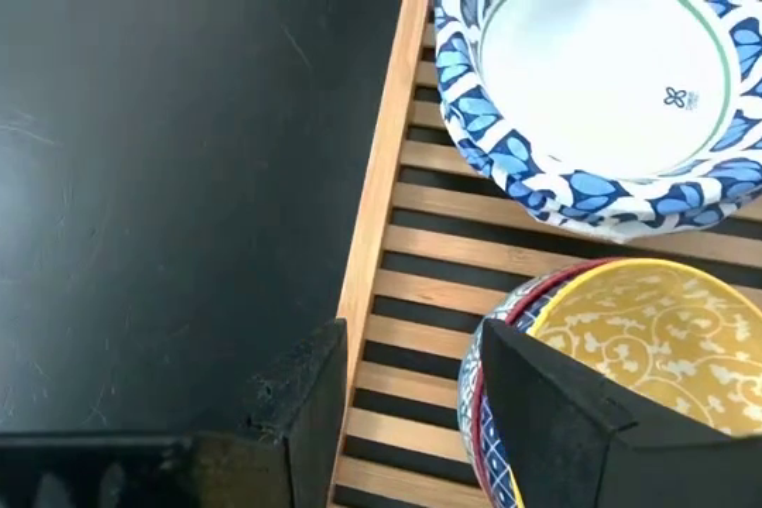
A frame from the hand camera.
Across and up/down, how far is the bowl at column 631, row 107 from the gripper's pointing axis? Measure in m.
Right by 0.126 meters / up by 0.048 meters.
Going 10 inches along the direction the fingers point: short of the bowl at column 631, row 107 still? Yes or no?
No.
